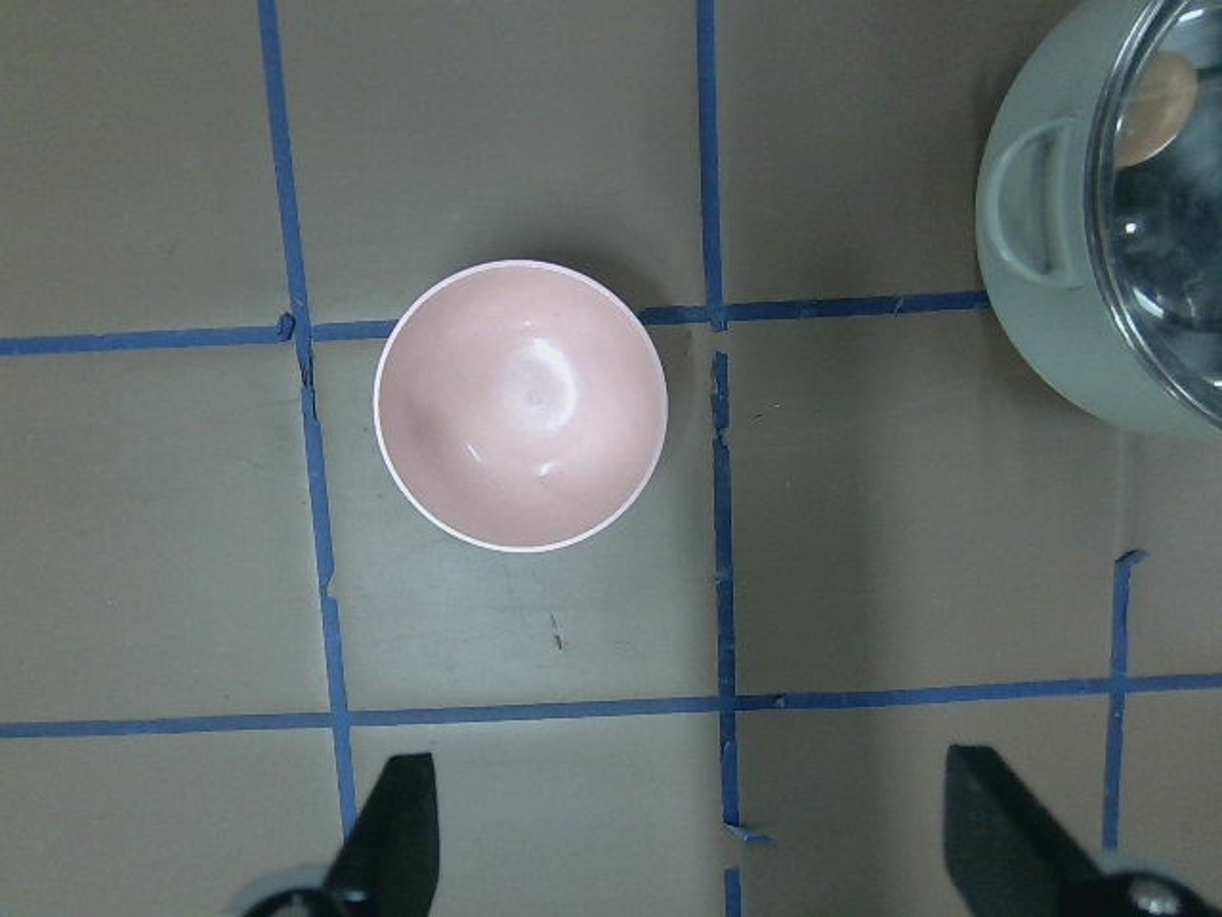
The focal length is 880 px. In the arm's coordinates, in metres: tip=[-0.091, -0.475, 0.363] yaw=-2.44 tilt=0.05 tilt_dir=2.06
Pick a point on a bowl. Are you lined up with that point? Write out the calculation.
Bowl: at (520, 386)
Where the gripper would land: (646, 485)
Offset right in the image: about -0.071 m
Offset up in the image: about 0.047 m
Image right, in the arm's axes = (cos(yaw), sin(yaw)) = (cos(-2.44), sin(-2.44)) = (-0.764, -0.645)
Image up, in the arm's axes = (-sin(yaw), cos(yaw)) = (0.645, -0.764)
Move = offset right * image right + offset up * image up = -0.071 * (-0.764, -0.645) + 0.047 * (0.645, -0.764) = (0.085, 0.010) m
Goal = tip + move = (-0.091, -0.475) + (0.085, 0.010) = (-0.006, -0.465) m
Length of the move = sqrt(0.085^2 + 0.010^2) = 0.086 m
Lined up (within 0.02 m)? 0.086 >= 0.02, so no
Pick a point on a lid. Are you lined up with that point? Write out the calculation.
Lid: at (1156, 138)
Where the gripper would land: (646, 485)
Offset right in the image: about 0.252 m
Offset up in the image: about 0.172 m
Image right, in the arm's axes = (cos(yaw), sin(yaw)) = (cos(-2.44), sin(-2.44)) = (-0.764, -0.645)
Image up, in the arm's axes = (-sin(yaw), cos(yaw)) = (0.645, -0.764)
Move = offset right * image right + offset up * image up = 0.252 * (-0.764, -0.645) + 0.172 * (0.645, -0.764) = (-0.082, -0.294) m
Goal = tip + move = (-0.091, -0.475) + (-0.082, -0.294) = (-0.173, -0.769) m
Length of the move = sqrt((-0.082)^2 + (-0.294)^2) = 0.305 m
Lined up (within 0.02 m)? 0.305 >= 0.02, so no
